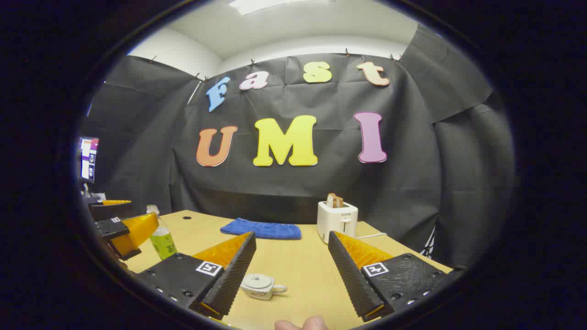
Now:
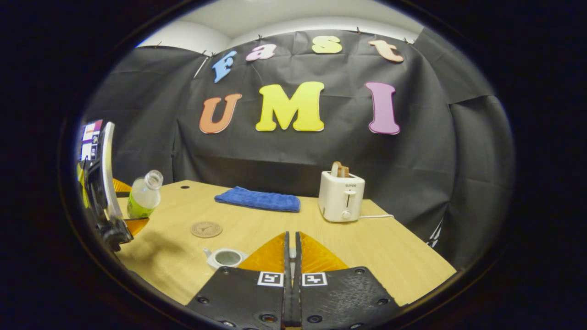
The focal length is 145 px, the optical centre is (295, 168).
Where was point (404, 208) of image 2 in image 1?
[396, 225]
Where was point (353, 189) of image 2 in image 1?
[348, 217]
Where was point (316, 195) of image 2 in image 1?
[314, 222]
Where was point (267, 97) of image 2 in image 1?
[262, 132]
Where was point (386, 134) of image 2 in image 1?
[375, 162]
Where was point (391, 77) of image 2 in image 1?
[378, 103]
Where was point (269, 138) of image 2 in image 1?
[267, 173]
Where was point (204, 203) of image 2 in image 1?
[211, 235]
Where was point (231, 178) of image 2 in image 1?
[230, 208]
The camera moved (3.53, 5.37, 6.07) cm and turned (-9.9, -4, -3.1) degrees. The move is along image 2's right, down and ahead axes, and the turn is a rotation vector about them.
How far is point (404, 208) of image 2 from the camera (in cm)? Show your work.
In image 1: (396, 225)
Lens distortion: too large to triangulate
Estimated depth ~ 56.3 cm
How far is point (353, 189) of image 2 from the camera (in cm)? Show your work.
In image 1: (348, 217)
Lens distortion: too large to triangulate
Estimated depth ~ 41.7 cm
